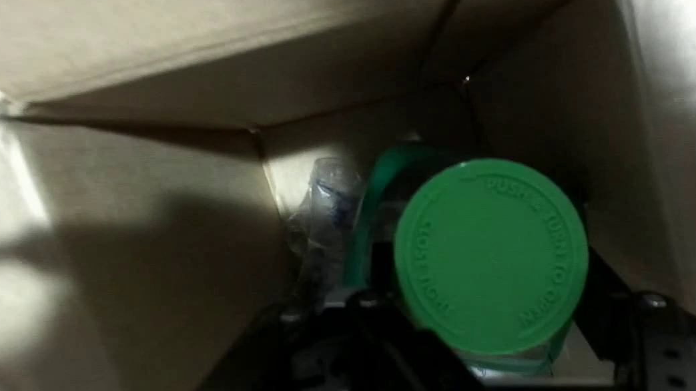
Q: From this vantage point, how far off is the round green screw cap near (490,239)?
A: Approximately 0.145 meters.
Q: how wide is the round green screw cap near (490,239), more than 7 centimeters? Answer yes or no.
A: no
